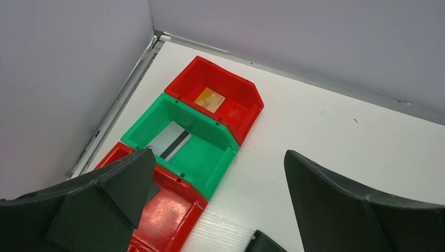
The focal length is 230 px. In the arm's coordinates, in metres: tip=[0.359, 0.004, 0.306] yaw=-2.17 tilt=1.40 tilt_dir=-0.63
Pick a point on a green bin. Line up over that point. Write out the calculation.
Green bin: pixel (214, 168)
Where the gripper would land: (203, 218)
Offset right in the picture ≈ 0.015 m
Offset up in the picture ≈ 0.081 m
Picture right, in the arm's axes = (cos(yaw), sin(yaw)) = (cos(-2.17), sin(-2.17)) = (-0.564, -0.826)
Picture up, in the arm's axes = (-sin(yaw), cos(yaw)) = (0.826, -0.564)
Move = offset right × picture right + offset up × picture up = 0.015 × (-0.564, -0.826) + 0.081 × (0.826, -0.564) = (0.058, -0.058) m
Target = tip + move = (0.359, 0.004) + (0.058, -0.058) = (0.417, -0.054) m
Length of the move = √(0.058² + (-0.058)²) = 0.082 m
Lined up before the move (within 0.02 m)? 0.082 ≥ 0.02, so no
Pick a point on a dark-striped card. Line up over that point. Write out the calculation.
Dark-striped card: pixel (171, 143)
Where the gripper would land: (203, 218)
Offset right in the picture ≈ -0.074 m
Offset up in the picture ≈ 0.143 m
Picture right, in the arm's axes = (cos(yaw), sin(yaw)) = (cos(-2.17), sin(-2.17)) = (-0.564, -0.826)
Picture up, in the arm's axes = (-sin(yaw), cos(yaw)) = (0.826, -0.564)
Move = offset right × picture right + offset up × picture up = -0.074 × (-0.564, -0.826) + 0.143 × (0.826, -0.564) = (0.160, -0.020) m
Target = tip + move = (0.359, 0.004) + (0.160, -0.020) = (0.519, -0.016) m
Length of the move = √(0.160² + (-0.020)²) = 0.161 m
Lined up before the move (within 0.02 m)? 0.161 ≥ 0.02, so no
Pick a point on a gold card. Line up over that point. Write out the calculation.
Gold card: pixel (210, 100)
Where the gripper would land: (203, 218)
Offset right in the picture ≈ 0.002 m
Offset up in the picture ≈ 0.260 m
Picture right, in the arm's axes = (cos(yaw), sin(yaw)) = (cos(-2.17), sin(-2.17)) = (-0.564, -0.826)
Picture up, in the arm's axes = (-sin(yaw), cos(yaw)) = (0.826, -0.564)
Move = offset right × picture right + offset up × picture up = 0.002 × (-0.564, -0.826) + 0.260 × (0.826, -0.564) = (0.214, -0.148) m
Target = tip + move = (0.359, 0.004) + (0.214, -0.148) = (0.573, -0.144) m
Length of the move = √(0.214² + (-0.148)²) = 0.260 m
Lined up before the move (within 0.02 m)? 0.260 ≥ 0.02, so no
